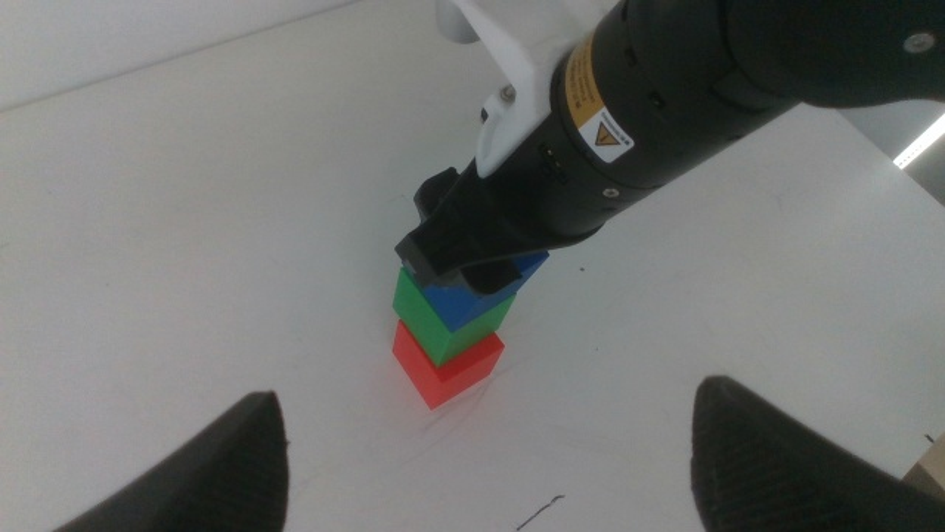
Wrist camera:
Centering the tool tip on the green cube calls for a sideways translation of 2 cm to the left.
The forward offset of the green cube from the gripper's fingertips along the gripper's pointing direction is 24 cm.
